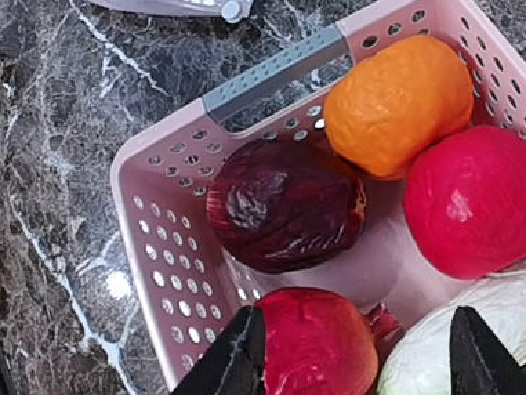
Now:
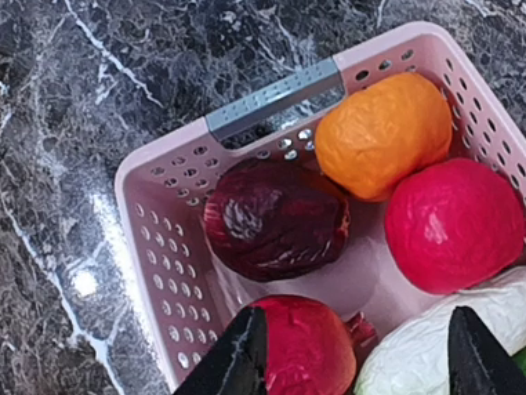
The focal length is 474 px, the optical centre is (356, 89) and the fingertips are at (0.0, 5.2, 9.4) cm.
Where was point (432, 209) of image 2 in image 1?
[454, 184]
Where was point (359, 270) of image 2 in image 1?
[380, 255]
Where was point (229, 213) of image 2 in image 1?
[232, 200]
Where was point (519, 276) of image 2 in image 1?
out of view
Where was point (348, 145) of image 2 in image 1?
[358, 118]
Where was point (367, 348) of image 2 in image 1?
[391, 343]
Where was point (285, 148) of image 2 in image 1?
[293, 127]
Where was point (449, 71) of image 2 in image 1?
[465, 30]
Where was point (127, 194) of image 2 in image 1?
[123, 185]
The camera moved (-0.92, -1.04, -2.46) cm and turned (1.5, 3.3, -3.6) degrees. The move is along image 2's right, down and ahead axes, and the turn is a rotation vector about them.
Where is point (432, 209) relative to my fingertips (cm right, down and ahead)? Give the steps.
Same point in image 1: (454, 184)
Lens distortion: small
Without the rotation = (454, 184) rotated by (-1.5, -3.3, 3.6) degrees = (420, 201)
Parallax in x = 420 - 432 = -12 px
Pixels from centre = 420 - 356 = 64 px
Depth = (focal length · move right - pixels from centre · move ahead) / parallax = (474 · (-0.92) - 64 · (-2.46)) / (-12) = (-436.08 - (-157.44)) / (-12) = -278.64 / (-12) = 23.2 cm
Right of the camera ≈ 3.8 cm
Down from the camera ≈ 6.1 cm
Offset = (right, down, depth) - fingertips = (3.8, 6.1, 23.2) - (0.0, 5.2, 9.4) = (3.8, 0.9, 13.8) cm
Between the fingers? no
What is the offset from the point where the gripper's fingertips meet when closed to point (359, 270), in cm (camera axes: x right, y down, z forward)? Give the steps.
Same point in image 1: (380, 255)
Lens distortion: small
Without the rotation = (380, 255) rotated by (-1.5, -3.3, 3.6) degrees = (342, 269)
Parallax in x = 342 - 359 = -17 px
Pixels from centre = 342 - 356 = -14 px
Depth = (focal length · move right - pixels from centre · move ahead) / parallax = (474 · (-0.92) - (-14) · (-2.46)) / (-17) = (-436.08 - 34.44) / (-17) = -470.52 / (-17) = 27.7 cm
Right of the camera ≈ 0.2 cm
Down from the camera ≈ 11.1 cm
Offset = (right, down, depth) - fingertips = (0.2, 11.1, 27.7) - (0.0, 5.2, 9.4) = (0.2, 5.9, 18.3) cm
Between the fingers? no
